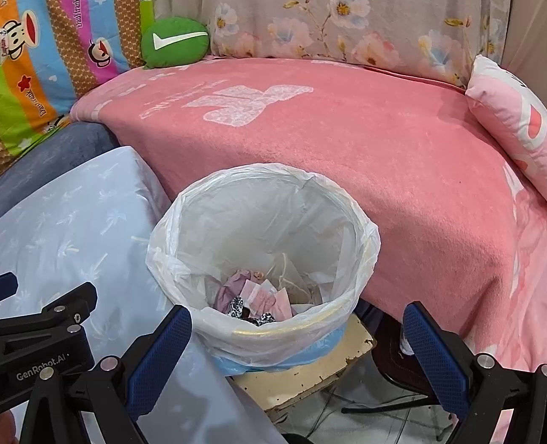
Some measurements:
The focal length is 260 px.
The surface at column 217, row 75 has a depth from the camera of 74.9 cm.
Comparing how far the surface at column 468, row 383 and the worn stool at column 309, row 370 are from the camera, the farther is the worn stool at column 309, row 370.
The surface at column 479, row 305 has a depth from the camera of 26.1 cm.
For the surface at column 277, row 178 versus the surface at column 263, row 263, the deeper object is the surface at column 263, row 263.
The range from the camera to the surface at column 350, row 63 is 81.8 cm.
